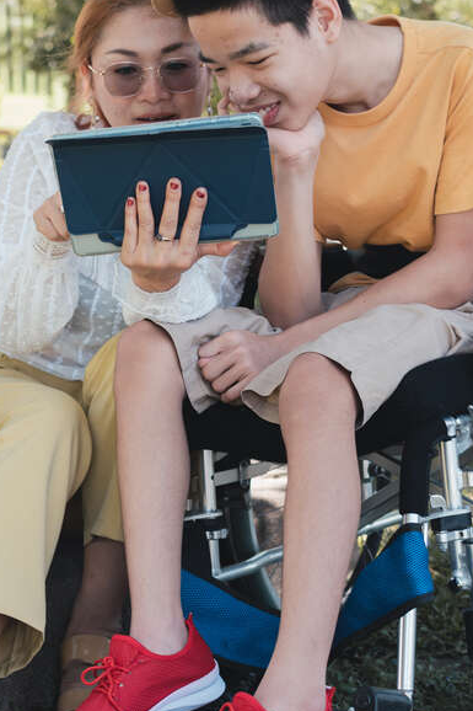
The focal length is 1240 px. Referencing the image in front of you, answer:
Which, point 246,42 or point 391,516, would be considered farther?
point 391,516

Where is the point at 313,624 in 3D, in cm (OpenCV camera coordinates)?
(13, 45, 208)

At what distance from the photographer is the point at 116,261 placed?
9.54ft

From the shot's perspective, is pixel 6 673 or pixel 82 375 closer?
pixel 6 673

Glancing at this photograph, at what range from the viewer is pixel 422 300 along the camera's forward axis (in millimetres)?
2520

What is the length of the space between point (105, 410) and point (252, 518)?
56 cm

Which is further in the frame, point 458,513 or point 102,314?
point 102,314

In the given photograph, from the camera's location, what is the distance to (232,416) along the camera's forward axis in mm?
2420

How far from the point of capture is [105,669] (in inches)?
89.1

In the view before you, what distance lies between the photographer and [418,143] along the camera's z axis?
8.41 ft

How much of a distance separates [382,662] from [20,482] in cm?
108

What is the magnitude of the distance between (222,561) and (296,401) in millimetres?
1013

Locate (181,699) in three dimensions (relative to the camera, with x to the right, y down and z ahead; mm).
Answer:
(-102, 637, 2302)

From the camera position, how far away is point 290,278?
264cm

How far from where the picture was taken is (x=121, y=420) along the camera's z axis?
7.79 feet

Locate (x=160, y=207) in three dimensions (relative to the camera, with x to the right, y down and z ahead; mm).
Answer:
(-138, -268, 2252)

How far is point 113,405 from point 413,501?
718 millimetres

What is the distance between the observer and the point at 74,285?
270 centimetres

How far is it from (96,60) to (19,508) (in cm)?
106

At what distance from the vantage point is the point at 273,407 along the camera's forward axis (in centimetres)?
233

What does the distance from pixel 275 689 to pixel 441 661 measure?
1.03m
